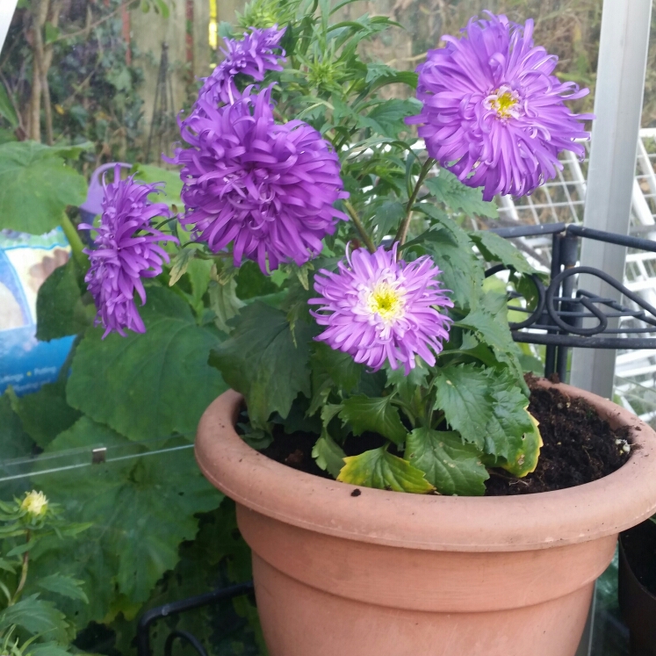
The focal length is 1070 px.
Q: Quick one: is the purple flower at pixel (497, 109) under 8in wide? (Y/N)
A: Y
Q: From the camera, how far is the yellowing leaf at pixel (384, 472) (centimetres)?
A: The camera is 63.4cm from the yellowing leaf at pixel (384, 472).
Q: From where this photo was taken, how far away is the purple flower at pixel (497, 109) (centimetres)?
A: Its depth is about 55.0cm.
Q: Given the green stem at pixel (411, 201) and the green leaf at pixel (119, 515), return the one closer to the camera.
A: The green stem is closer.
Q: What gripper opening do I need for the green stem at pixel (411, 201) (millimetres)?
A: 4mm
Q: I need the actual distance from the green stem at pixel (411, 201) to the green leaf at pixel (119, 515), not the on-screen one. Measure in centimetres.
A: Straight line: 37.7cm.
